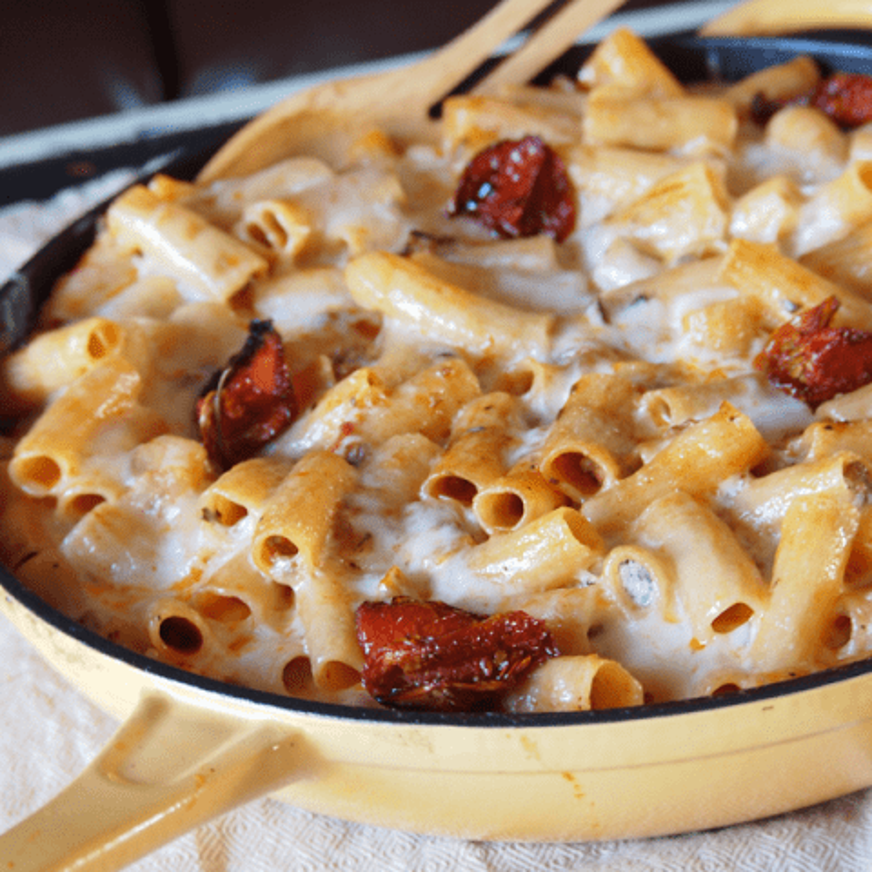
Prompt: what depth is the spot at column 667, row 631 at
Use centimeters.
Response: 39.5

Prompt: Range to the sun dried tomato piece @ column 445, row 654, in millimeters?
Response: 385

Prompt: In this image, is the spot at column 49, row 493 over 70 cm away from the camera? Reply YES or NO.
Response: NO.

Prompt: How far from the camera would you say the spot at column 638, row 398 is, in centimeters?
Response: 45.7

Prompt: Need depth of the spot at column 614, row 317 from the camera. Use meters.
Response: 0.490

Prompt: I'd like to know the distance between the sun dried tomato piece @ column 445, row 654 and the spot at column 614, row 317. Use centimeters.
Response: 14.3

